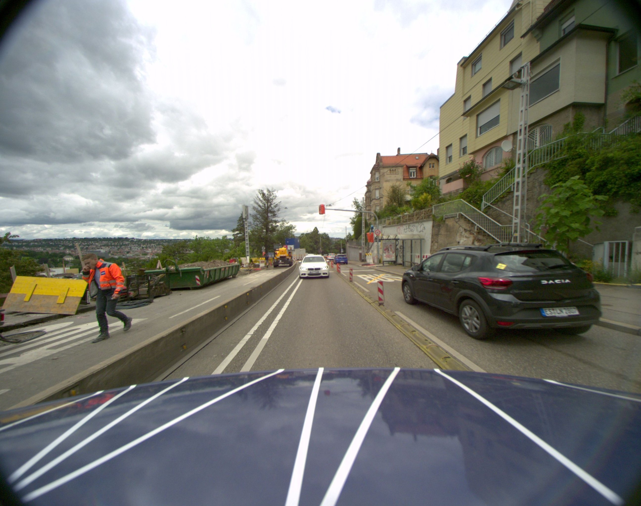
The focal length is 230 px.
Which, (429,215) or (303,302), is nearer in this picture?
(303,302)

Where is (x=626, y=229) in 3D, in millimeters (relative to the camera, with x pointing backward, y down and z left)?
(-8081, -939, -10938)

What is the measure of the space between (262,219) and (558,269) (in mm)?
51211

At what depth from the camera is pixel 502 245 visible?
36.4ft

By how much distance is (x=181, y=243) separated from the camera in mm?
71405

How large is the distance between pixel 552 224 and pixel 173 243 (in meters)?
83.9

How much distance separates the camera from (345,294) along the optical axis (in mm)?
9065

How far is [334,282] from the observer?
1290 cm

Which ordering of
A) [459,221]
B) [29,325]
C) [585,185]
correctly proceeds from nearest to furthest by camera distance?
[29,325], [585,185], [459,221]

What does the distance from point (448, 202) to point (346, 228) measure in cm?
5460

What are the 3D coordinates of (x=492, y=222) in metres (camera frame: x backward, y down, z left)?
(-11.55, -1.71, -8.79)

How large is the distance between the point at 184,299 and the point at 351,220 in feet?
223

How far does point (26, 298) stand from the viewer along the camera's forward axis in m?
6.47

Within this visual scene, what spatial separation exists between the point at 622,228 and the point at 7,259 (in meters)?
28.8

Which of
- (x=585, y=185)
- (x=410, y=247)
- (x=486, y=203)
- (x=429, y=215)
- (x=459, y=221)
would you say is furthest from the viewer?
(x=410, y=247)

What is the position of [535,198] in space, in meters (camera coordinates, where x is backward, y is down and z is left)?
(-11.18, -2.85, -10.60)

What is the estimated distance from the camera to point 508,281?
307 centimetres

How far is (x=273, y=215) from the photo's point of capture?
51.0 metres

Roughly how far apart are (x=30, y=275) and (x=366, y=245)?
3449 centimetres

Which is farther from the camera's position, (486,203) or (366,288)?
(486,203)

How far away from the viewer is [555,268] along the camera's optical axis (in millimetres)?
2833

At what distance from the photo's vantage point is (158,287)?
9123 millimetres

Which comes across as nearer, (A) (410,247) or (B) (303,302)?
(B) (303,302)
